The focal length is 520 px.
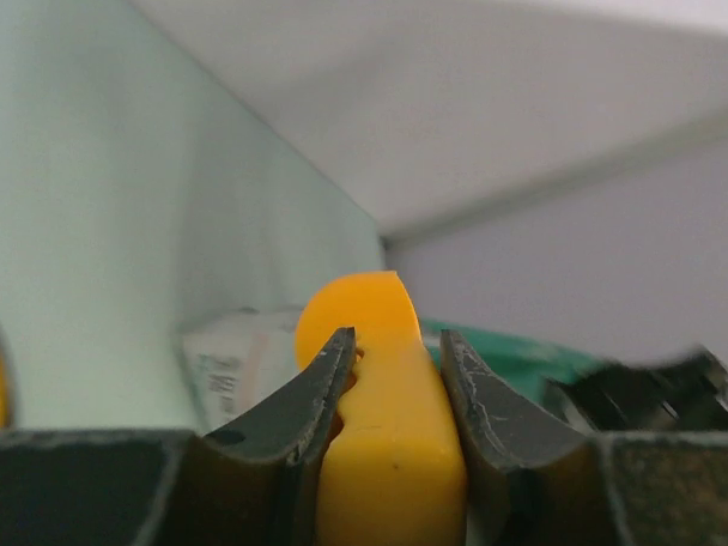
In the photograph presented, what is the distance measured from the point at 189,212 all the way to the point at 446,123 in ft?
1.534

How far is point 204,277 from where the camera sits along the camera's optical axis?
23.39 inches

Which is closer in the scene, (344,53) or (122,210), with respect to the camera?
(122,210)

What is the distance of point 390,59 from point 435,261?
1.517ft

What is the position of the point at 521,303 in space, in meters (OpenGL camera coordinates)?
(0.302, -0.058, -0.963)

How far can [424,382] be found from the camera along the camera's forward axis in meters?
0.101

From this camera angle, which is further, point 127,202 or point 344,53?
point 344,53

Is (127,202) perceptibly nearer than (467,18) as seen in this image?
Yes

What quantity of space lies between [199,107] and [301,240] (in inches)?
9.16

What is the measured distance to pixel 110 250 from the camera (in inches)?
19.66

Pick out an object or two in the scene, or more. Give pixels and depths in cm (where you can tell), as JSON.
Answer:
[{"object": "bag", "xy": [226, 370], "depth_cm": 48.6}, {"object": "orange scoop", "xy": [388, 442]}]

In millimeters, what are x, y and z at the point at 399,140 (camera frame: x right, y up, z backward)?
(64, 232, -902)

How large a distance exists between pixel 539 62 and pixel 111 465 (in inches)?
33.65

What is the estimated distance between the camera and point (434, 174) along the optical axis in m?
0.994

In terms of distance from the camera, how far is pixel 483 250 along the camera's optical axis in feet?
3.411

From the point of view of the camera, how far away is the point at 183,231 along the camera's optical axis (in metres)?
0.588

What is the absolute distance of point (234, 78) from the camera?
2.464 feet

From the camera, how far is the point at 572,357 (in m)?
0.393
